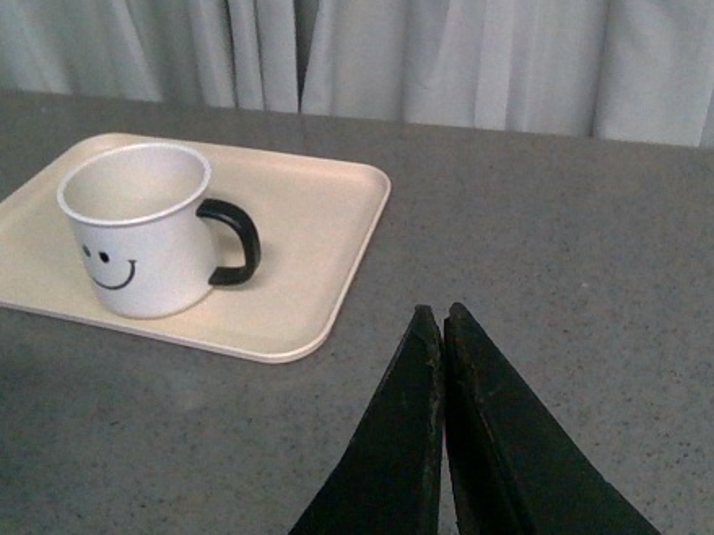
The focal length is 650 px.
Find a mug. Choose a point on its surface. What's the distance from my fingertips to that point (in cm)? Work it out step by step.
Where the fingertips would meet: pixel (440, 324), depth ~ 10.0 cm
Mug: pixel (134, 202), depth ~ 45.1 cm
Forward = object depth - fingertip depth = 45.1 - 10.0 = 35.1 cm
Right of the fingertips ~ -18.6 cm
Down from the fingertips ~ -0.6 cm
Straight-line distance = sqrt(forward**2 + right**2 + down**2) = sqrt(35.1**2 + (-18.6)**2 + (-0.6)**2) = 39.7 cm
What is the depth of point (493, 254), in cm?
48.8
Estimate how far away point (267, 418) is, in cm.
36.5
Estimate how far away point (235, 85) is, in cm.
69.0
